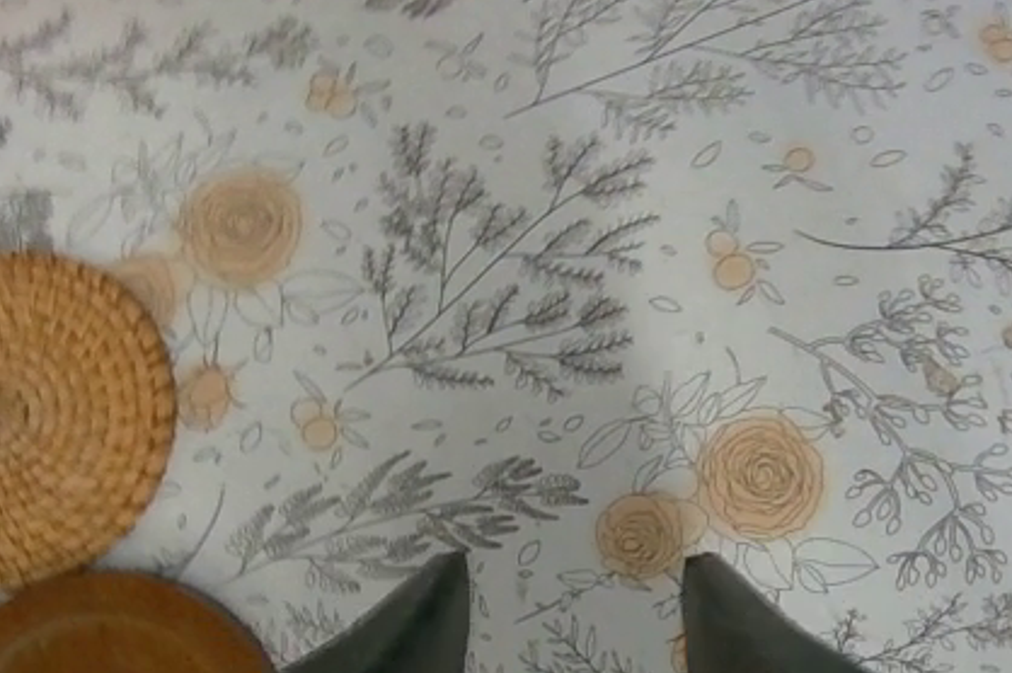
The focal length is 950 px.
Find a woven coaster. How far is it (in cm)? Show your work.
Pixel: (3, 398)
Edges: (2, 255), (2, 587)
Apparent span = 587 − 255 = 332 px
Physical span ≈ 10.3 cm
Distance = focal length × physical span ÷ apparent span = 950 × 10.3 ÷ 332 = 29.5 cm
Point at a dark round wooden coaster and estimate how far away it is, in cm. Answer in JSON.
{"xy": [90, 664], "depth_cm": 27.8}
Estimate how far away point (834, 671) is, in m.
0.096
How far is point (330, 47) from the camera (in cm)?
30.7
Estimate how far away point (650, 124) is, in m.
0.304
